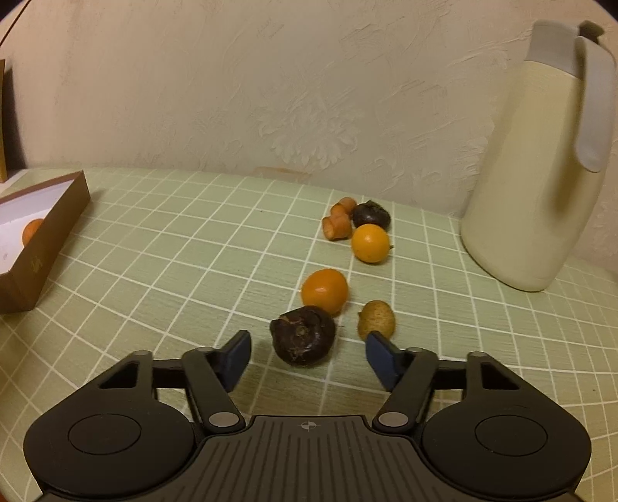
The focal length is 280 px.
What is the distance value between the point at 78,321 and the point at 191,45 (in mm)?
353

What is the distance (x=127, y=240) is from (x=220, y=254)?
0.108 m

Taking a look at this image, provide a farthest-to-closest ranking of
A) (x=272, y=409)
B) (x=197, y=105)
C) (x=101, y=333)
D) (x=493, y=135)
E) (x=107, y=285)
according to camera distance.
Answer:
(x=197, y=105) → (x=493, y=135) → (x=107, y=285) → (x=101, y=333) → (x=272, y=409)

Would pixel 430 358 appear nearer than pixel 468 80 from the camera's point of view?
Yes

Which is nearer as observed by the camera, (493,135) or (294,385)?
(294,385)

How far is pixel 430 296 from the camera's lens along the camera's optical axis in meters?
0.227

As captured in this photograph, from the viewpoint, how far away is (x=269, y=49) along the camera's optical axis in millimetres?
272

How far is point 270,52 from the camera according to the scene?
0.903 feet

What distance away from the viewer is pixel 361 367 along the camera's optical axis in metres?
0.177

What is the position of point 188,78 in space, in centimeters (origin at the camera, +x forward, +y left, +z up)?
(31.0, 16.0, 25.7)

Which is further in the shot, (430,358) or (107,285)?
(107,285)

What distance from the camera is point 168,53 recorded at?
0.286 meters

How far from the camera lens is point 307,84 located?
0.295 meters

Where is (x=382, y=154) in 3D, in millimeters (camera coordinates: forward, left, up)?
(329, -95, 139)

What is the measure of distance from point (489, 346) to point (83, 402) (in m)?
0.247

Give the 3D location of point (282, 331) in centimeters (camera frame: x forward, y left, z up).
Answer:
(16.9, 1.3, -3.8)

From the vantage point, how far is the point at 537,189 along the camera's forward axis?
0.587 feet

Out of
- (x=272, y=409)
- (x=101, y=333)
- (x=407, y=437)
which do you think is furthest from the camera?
(x=101, y=333)

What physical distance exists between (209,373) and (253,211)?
24.4 centimetres

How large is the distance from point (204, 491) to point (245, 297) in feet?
0.595

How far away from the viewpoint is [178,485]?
0.036m

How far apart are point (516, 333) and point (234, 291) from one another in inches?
9.57

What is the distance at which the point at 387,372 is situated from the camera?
102 mm
